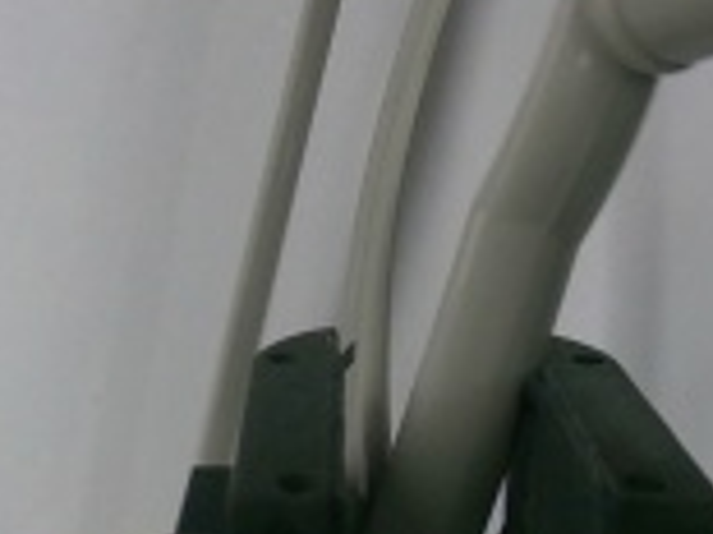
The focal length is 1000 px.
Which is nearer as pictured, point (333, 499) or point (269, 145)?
point (333, 499)

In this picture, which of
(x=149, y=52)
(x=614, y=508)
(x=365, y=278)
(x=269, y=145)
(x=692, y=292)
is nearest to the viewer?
(x=614, y=508)

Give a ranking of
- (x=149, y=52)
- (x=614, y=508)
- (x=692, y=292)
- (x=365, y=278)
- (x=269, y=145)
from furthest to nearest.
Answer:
1. (x=149, y=52)
2. (x=269, y=145)
3. (x=365, y=278)
4. (x=692, y=292)
5. (x=614, y=508)

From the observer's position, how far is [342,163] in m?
0.219

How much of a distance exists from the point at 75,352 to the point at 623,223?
0.411 ft

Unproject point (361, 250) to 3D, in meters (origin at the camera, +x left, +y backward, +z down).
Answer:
(-0.001, -0.209, -0.003)

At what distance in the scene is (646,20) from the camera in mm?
83

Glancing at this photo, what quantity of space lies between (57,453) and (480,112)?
120 mm

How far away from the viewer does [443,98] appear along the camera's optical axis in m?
0.214

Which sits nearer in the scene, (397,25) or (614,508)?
(614,508)

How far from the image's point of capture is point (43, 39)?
264 mm

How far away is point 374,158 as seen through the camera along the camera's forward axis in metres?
0.215

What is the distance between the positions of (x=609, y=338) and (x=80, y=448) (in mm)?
118

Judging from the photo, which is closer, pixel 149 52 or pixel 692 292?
pixel 692 292

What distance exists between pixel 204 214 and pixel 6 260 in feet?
0.182

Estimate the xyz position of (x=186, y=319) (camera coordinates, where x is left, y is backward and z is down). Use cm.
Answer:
(3.8, -22.2, 1.2)

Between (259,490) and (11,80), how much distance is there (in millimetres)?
213

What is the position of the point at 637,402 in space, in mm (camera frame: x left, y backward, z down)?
(-26, -91, 12)

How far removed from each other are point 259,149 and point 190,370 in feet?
0.171

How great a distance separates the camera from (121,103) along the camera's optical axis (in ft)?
0.812

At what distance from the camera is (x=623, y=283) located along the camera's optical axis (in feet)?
0.619

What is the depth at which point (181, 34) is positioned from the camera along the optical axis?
0.809 feet

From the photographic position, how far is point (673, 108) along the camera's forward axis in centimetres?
19.6
